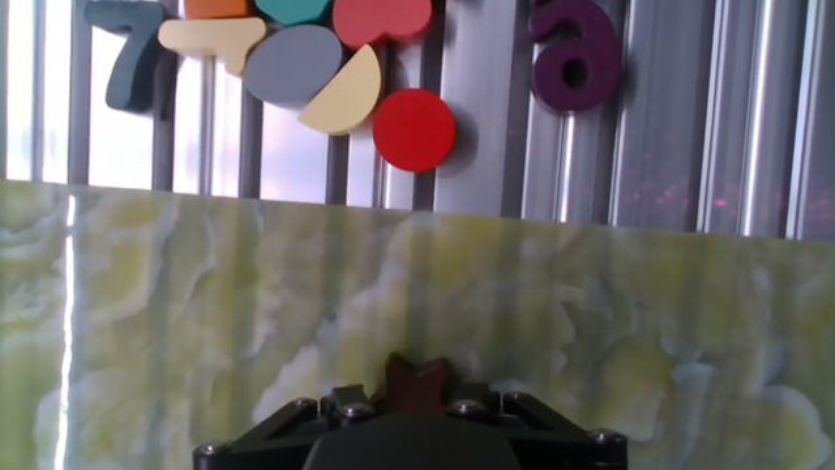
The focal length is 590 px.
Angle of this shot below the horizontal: 86 degrees
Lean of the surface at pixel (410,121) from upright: 87 degrees
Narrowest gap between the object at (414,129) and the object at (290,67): 24 millimetres
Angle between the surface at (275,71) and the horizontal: 2 degrees
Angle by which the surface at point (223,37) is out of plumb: 85 degrees
